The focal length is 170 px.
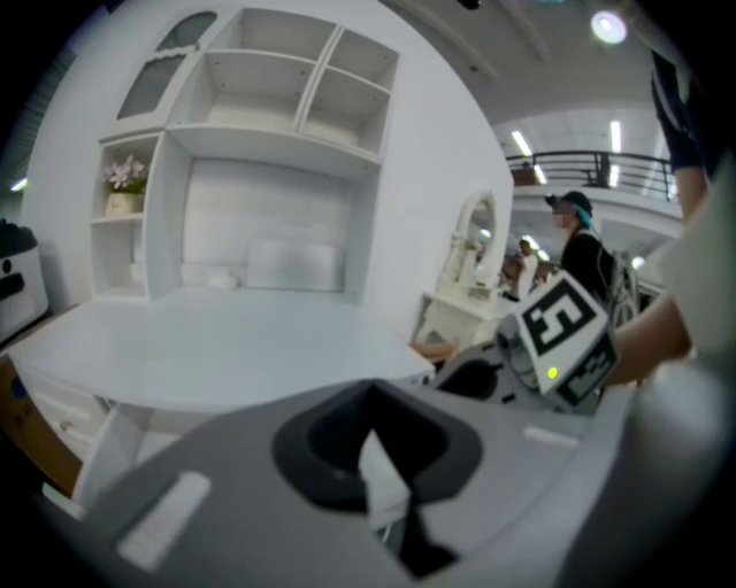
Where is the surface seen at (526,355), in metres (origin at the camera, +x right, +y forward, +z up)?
(0.136, 0.114, -0.053)

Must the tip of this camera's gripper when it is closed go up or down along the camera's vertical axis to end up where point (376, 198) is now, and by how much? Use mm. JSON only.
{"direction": "up", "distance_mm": 373}

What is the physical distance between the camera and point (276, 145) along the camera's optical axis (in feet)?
1.29

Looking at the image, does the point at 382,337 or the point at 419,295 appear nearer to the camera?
the point at 382,337

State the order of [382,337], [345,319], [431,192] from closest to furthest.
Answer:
[382,337] → [345,319] → [431,192]

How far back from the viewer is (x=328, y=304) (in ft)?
1.90

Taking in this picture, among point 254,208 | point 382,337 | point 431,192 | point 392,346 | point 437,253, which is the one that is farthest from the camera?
point 437,253

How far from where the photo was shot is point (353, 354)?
1.078 feet

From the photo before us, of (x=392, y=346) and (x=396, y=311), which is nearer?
(x=392, y=346)

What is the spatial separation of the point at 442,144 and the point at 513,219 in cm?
454.1

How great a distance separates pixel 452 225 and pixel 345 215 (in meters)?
0.75

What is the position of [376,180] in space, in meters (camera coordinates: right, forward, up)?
(0.027, 0.526, 0.384)

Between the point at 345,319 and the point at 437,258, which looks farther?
the point at 437,258

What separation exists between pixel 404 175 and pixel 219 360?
1009 mm

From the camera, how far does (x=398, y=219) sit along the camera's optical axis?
2.769 ft

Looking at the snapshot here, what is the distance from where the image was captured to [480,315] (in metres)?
0.78

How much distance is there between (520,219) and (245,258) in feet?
18.30

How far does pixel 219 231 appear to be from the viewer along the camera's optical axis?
0.51 meters

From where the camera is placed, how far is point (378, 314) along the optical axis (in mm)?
961

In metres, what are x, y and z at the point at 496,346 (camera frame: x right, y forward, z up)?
(0.133, 0.153, -0.055)

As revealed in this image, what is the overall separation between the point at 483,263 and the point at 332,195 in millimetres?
1315

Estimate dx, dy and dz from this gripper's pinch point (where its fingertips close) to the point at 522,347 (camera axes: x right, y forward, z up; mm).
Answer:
(128, 10, 6)

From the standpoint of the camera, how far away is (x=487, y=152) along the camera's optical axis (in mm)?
1029

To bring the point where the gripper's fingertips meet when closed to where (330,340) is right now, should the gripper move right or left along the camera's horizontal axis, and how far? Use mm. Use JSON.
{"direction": "left", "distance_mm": 90}

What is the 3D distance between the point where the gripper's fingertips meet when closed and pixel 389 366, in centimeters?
21.5

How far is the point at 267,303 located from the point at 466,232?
121.0 centimetres

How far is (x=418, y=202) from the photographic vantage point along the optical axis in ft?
2.86
